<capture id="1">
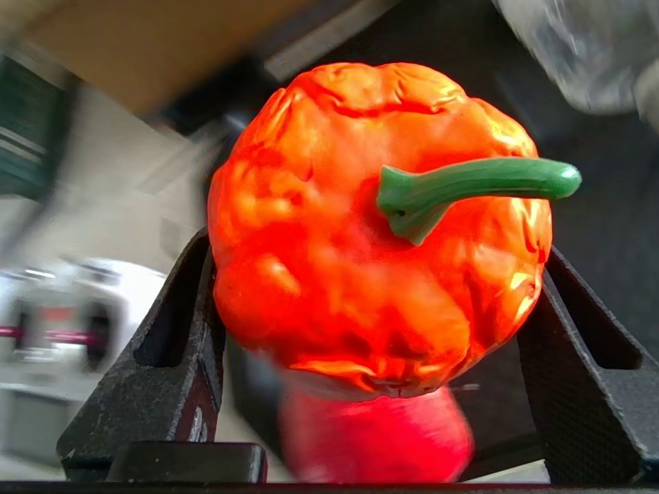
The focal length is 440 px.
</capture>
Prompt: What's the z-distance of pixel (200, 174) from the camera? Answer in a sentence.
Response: It's about 37.6 cm away.

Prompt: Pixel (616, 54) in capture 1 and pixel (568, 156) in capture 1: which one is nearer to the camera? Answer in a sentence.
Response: Pixel (616, 54) in capture 1 is closer.

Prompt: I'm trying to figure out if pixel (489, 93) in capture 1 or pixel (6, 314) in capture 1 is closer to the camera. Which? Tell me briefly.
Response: Pixel (489, 93) in capture 1, I think.

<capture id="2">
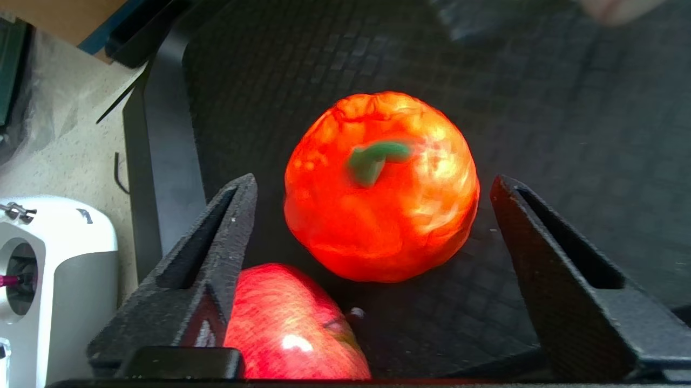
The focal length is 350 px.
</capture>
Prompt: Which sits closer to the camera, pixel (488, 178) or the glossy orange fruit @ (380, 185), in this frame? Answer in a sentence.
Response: I'd say the glossy orange fruit @ (380, 185).

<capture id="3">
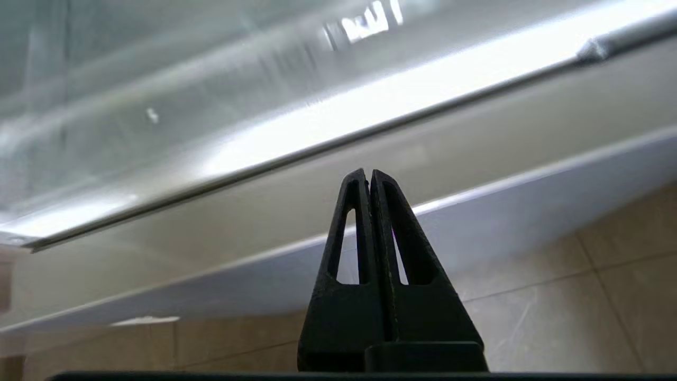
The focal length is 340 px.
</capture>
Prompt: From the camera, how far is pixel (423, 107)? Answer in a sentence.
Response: Pixel (423, 107) sits about 22.4 cm away.

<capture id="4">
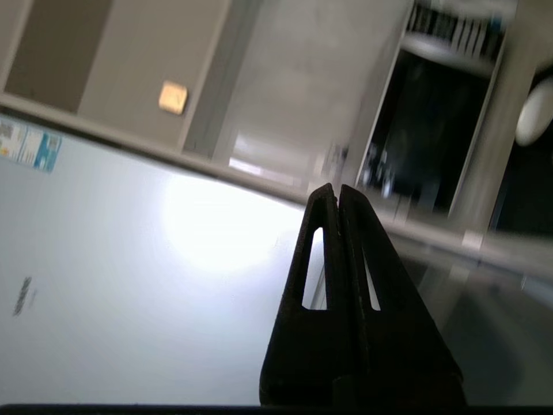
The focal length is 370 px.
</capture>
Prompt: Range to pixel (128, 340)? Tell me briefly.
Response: 72.4 cm.

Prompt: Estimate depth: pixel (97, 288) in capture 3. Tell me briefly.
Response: About 26.2 cm.

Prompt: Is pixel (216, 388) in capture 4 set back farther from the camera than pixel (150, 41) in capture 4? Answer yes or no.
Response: no

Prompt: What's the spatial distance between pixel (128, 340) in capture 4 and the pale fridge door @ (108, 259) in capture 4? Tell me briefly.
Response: approx 15.8 cm

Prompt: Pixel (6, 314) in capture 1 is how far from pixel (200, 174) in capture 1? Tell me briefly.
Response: Best guess: 17.6 cm.

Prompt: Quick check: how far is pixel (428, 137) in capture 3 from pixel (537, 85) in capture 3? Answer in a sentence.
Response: They're about 7.7 cm apart.

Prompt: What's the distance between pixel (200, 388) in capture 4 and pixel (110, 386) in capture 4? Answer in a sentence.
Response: That's roughly 16.7 cm.

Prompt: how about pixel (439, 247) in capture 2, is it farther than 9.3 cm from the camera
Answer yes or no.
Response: yes

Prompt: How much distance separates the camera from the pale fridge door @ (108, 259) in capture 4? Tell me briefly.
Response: Maybe 73.6 cm.

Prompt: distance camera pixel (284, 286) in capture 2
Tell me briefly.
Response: Roughly 14.1 cm.

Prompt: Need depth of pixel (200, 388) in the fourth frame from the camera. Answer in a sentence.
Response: I'd estimate 70.9 cm.

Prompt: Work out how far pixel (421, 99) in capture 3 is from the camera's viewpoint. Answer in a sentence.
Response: It's about 22.0 cm away.

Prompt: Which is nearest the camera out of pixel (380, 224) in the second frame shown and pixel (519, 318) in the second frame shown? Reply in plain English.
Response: Pixel (380, 224) in the second frame shown, by the look of it.

